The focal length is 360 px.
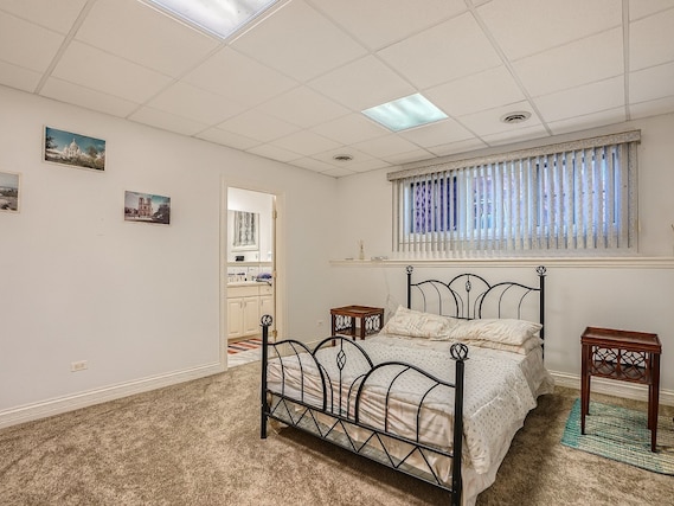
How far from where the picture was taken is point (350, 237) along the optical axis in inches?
222

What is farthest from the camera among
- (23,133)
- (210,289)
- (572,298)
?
(210,289)

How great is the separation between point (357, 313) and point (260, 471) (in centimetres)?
251

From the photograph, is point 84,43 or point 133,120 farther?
point 133,120

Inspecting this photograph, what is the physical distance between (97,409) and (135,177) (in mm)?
2154

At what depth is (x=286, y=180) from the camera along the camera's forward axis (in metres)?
5.05

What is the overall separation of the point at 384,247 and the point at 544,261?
83.7 inches

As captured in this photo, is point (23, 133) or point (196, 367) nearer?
point (23, 133)

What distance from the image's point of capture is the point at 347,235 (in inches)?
224

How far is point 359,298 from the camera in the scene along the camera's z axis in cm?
536

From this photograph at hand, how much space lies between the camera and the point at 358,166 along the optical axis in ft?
16.8

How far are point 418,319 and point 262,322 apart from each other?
1.85m

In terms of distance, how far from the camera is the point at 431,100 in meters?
2.98

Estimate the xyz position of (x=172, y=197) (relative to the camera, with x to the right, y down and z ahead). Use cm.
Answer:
(-174, -59, 390)

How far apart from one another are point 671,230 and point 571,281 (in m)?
0.92

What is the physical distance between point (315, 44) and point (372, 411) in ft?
7.47

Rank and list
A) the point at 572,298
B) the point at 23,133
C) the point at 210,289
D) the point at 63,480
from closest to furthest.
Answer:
the point at 63,480
the point at 23,133
the point at 572,298
the point at 210,289

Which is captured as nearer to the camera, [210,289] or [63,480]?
[63,480]

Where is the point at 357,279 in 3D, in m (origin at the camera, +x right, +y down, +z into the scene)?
(0.31, 0.39, 5.39)

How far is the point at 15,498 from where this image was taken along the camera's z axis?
6.74ft

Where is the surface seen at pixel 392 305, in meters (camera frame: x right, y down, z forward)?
(0.78, 0.72, 4.97)

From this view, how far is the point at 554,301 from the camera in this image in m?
3.65

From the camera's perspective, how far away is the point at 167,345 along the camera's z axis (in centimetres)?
384
